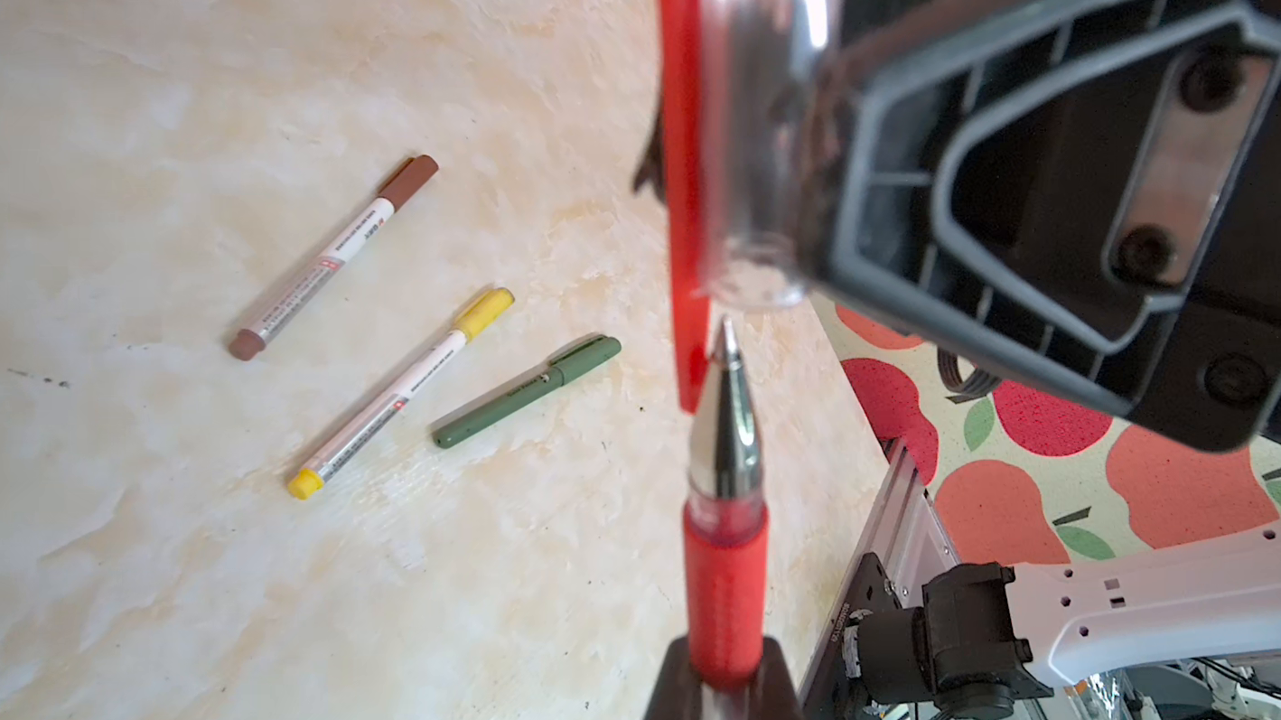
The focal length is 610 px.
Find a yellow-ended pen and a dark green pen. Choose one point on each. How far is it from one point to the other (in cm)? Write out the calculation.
Yellow-ended pen: at (356, 434), depth ≈ 26.2 cm
Dark green pen: at (597, 350), depth ≈ 39.0 cm
Offset across the image ≈ 8.3 cm
Depth offset = 39.0 − 26.2 = 12.8 cm
Distance = √(offset across the image² + depth offset²) = √(8.3² + 12.8²) = 15.3 cm
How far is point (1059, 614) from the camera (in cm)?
39.6
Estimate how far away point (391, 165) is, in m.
0.333
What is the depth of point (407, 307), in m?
0.309
